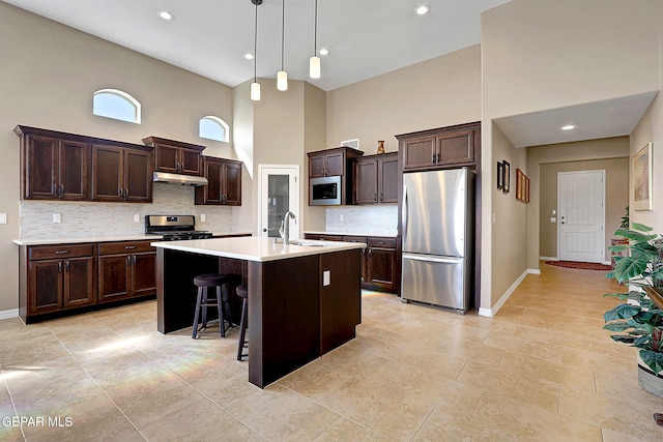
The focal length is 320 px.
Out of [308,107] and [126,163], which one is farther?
[308,107]

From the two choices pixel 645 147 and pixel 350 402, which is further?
pixel 645 147

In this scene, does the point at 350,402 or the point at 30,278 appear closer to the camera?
the point at 350,402

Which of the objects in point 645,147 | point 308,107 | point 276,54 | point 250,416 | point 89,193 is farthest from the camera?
point 308,107

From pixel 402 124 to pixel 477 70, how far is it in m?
1.30

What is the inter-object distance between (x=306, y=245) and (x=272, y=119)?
348 cm

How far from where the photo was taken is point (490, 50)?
12.4 ft

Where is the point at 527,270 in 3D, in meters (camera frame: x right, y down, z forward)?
(4.01, 1.01, 6.63)

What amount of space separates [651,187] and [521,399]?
261 cm

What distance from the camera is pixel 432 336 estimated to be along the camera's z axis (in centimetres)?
320

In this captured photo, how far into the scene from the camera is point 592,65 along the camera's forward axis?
319 cm

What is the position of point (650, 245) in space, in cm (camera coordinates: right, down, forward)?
(208, 16, 212)

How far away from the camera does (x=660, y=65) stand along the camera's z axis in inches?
114

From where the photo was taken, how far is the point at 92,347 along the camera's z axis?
2896 millimetres

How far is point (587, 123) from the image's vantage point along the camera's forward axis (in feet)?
12.8

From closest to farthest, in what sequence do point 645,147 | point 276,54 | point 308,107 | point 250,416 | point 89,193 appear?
point 250,416, point 645,147, point 89,193, point 276,54, point 308,107

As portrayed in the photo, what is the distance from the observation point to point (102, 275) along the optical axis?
13.0 ft

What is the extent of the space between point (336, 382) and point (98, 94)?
4888 mm

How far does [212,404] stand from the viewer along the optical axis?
6.70 ft

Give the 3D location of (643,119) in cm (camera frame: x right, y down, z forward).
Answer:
(346, -112, 360)

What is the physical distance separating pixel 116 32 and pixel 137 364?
14.0ft

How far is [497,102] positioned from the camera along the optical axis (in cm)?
373

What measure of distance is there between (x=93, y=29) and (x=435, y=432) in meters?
5.75
